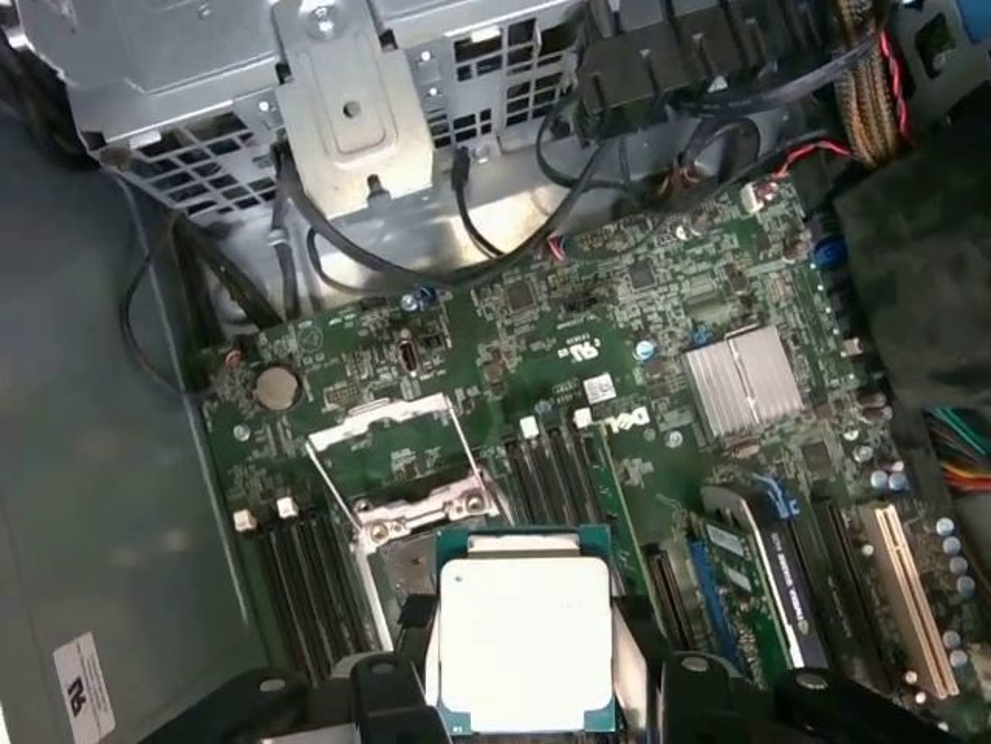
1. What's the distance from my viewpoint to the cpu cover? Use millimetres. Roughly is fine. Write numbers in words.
two hundred eighty millimetres
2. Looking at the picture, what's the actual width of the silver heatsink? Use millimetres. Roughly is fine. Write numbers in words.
forty-four millimetres
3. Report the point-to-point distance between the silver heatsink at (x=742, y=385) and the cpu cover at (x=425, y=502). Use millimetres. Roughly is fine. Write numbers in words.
one hundred fifty-four millimetres
